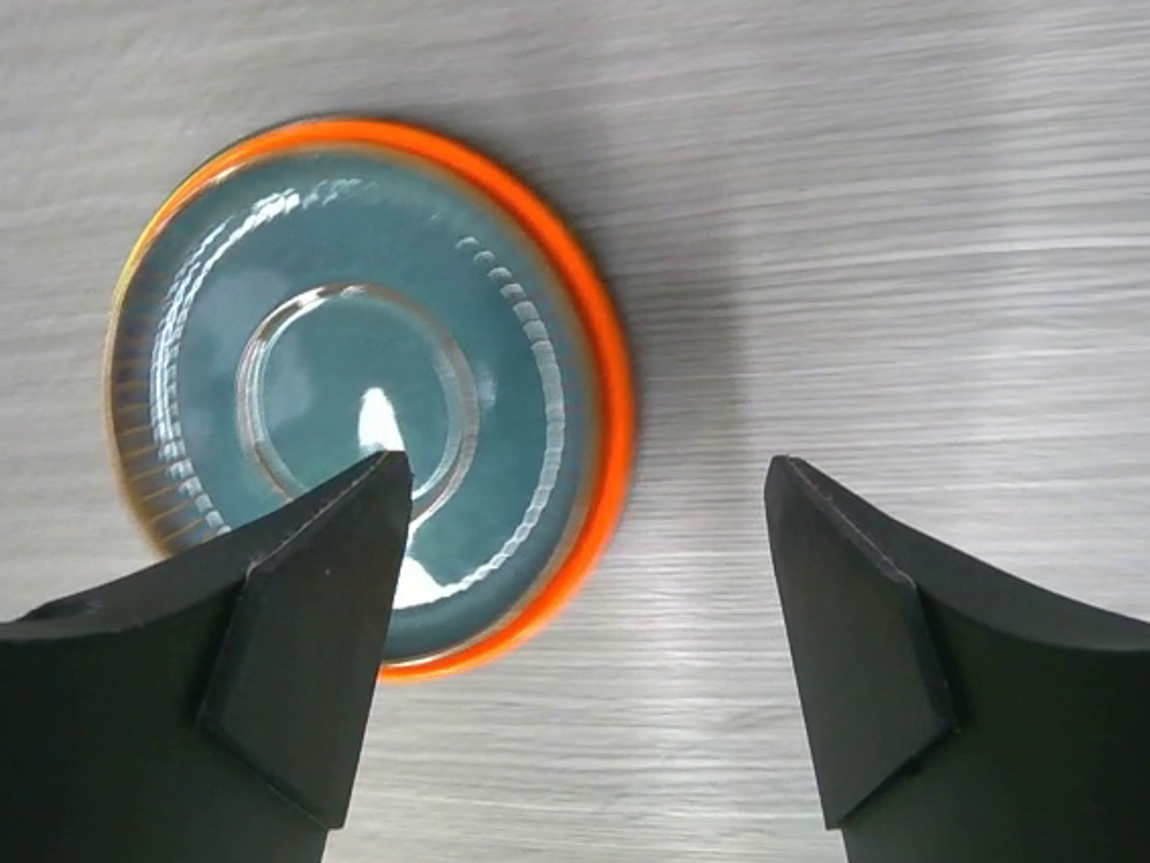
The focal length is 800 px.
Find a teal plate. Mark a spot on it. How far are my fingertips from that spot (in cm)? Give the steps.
Where the fingertips would meet: pixel (583, 477), depth: about 14.9 cm
Teal plate: pixel (332, 382), depth: about 23.1 cm
Ahead = object depth - fingertip depth = 23.1 - 14.9 = 8.2 cm
Right of the fingertips: about -7.5 cm
Down from the fingertips: about -1.7 cm
Straight-line distance = sqrt(ahead^2 + right^2 + down^2) = sqrt(8.2^2 + (-7.5)^2 + (-1.7)^2) = 11.2 cm
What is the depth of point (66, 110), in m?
0.24
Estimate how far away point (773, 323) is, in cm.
21.9
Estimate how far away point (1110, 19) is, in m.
0.20
